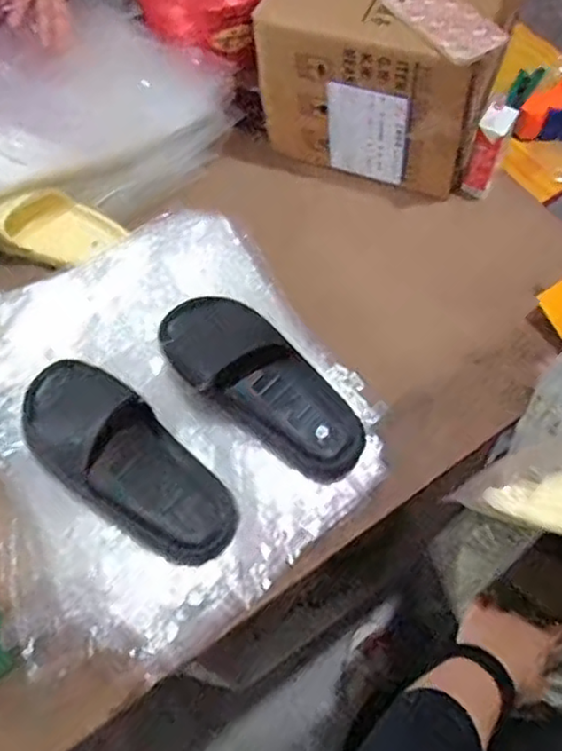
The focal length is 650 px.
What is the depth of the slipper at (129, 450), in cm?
69.0
